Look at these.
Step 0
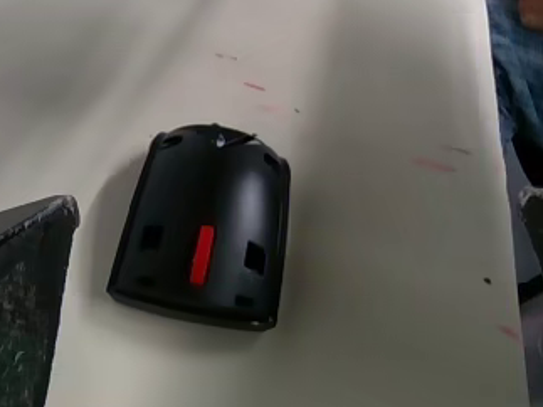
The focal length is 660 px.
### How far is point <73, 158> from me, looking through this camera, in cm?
26.9 cm

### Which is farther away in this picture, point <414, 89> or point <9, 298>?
Point <414, 89>

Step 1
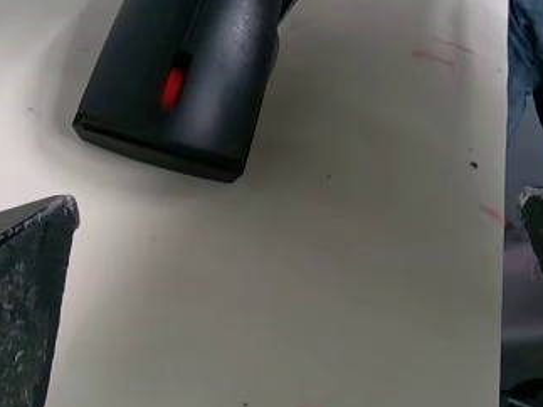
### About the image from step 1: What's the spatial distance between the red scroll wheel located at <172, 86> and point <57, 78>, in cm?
5.1 cm

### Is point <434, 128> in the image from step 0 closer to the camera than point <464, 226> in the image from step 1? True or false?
False

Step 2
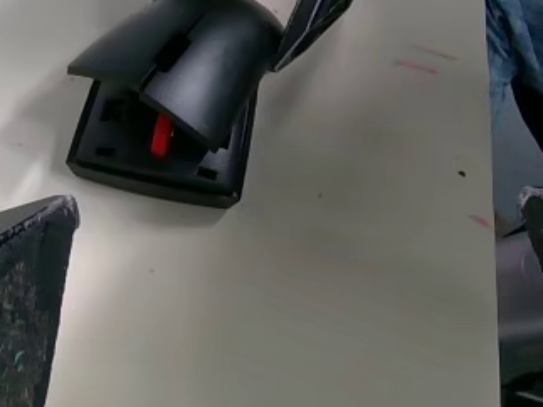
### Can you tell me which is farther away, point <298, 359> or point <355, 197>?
Point <355, 197>

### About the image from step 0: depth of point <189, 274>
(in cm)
21.4 cm

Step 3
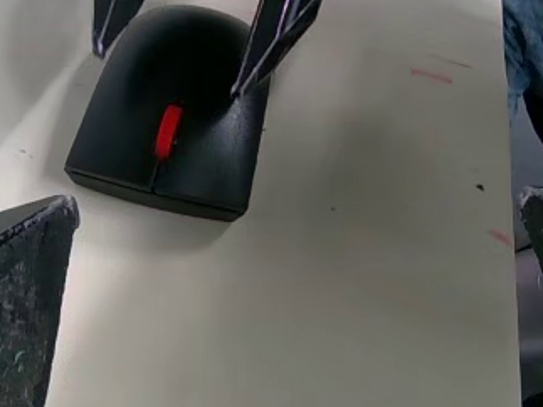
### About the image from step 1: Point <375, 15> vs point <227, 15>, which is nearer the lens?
Point <227, 15>

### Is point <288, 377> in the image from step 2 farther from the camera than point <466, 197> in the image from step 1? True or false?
False

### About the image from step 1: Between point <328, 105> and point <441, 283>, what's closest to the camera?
Point <441, 283>

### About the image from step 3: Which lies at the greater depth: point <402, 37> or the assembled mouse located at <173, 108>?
Point <402, 37>

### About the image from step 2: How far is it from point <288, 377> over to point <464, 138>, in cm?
14.3 cm

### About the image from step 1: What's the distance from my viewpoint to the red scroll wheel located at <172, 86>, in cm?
21.0 cm

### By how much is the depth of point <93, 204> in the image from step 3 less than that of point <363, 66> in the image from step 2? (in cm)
9.4 cm

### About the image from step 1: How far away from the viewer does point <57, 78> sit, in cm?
23.3 cm

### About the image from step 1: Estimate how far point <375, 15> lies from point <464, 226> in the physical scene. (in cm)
13.3 cm

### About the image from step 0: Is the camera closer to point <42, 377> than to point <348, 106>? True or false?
True

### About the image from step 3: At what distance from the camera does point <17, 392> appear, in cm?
7.8 cm

